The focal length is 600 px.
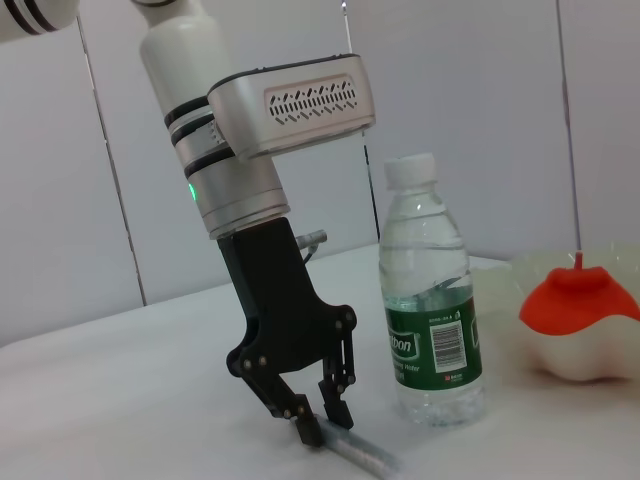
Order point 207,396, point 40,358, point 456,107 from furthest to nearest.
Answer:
point 456,107 → point 40,358 → point 207,396

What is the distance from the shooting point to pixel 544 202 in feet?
2.414

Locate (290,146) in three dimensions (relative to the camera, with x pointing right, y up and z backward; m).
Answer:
(-0.019, 0.050, -0.318)

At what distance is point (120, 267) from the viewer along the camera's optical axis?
86.0 cm

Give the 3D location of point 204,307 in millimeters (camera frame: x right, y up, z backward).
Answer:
(-163, -88, -807)

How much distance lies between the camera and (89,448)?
1.491ft

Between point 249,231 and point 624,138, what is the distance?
0.452 metres

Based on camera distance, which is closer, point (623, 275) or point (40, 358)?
point (623, 275)

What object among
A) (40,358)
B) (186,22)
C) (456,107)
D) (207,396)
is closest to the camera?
(186,22)

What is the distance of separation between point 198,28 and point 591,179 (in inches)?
19.09

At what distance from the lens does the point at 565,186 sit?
2.308 ft

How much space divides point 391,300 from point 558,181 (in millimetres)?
399

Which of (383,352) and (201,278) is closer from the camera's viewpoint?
(383,352)

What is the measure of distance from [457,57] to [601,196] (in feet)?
0.864

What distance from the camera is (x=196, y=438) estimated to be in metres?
0.442

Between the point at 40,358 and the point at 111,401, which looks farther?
the point at 40,358

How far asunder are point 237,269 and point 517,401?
0.215 meters

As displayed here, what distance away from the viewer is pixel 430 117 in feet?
2.848

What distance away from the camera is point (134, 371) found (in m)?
0.604

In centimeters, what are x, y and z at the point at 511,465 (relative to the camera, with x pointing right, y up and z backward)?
(10.5, -12.7, -34.7)

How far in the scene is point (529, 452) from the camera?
356 millimetres

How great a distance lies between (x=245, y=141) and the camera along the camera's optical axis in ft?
1.026

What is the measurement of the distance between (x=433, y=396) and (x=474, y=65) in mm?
512
